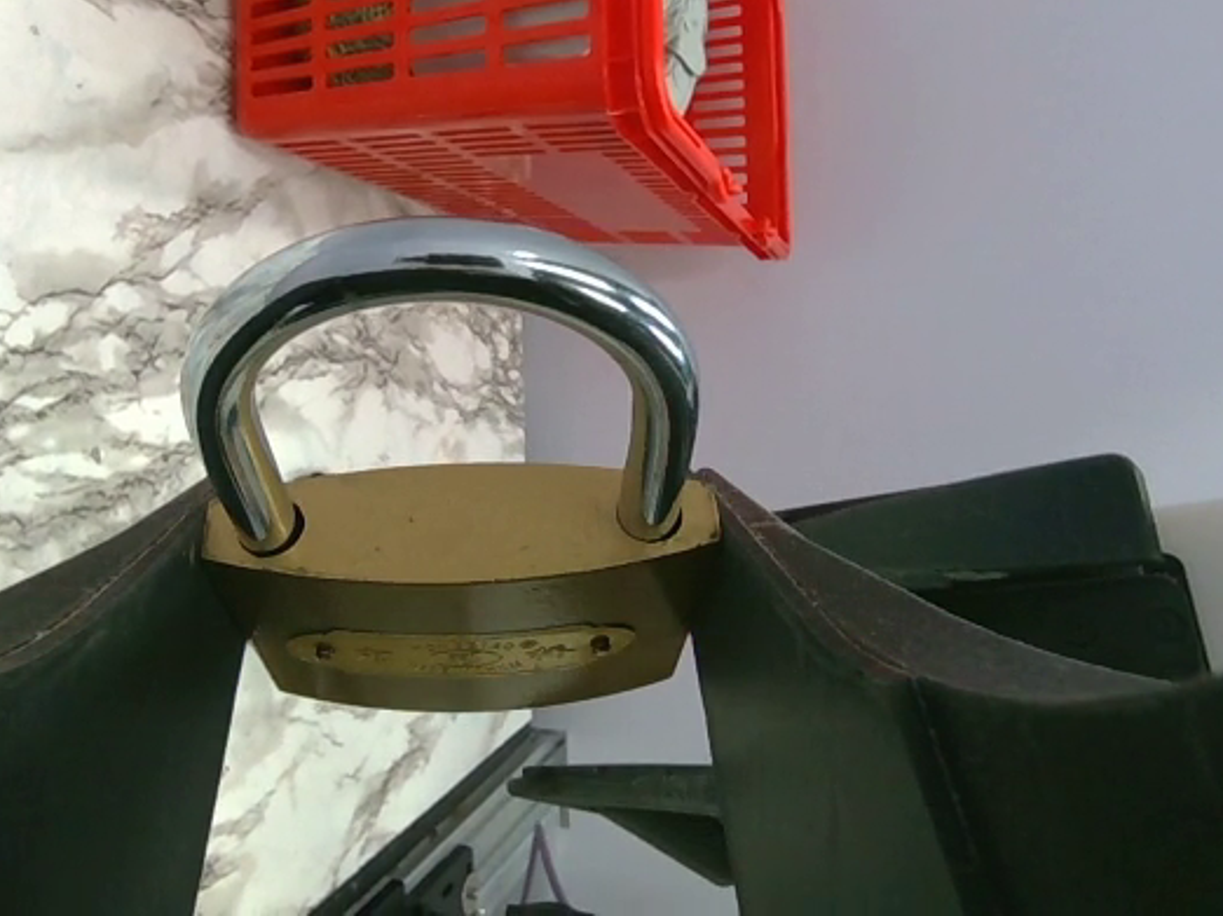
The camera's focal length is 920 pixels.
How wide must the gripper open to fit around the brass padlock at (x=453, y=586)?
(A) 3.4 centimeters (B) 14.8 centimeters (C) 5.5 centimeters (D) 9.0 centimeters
(C)
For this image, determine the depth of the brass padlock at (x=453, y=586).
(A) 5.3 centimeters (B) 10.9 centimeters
(B)
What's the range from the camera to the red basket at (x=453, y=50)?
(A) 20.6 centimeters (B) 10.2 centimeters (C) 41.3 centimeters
(C)
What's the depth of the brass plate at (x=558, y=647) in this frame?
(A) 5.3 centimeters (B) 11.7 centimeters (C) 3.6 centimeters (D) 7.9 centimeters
(B)
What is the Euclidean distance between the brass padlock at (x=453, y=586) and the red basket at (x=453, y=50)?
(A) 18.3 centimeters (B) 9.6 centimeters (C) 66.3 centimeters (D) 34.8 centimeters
(D)
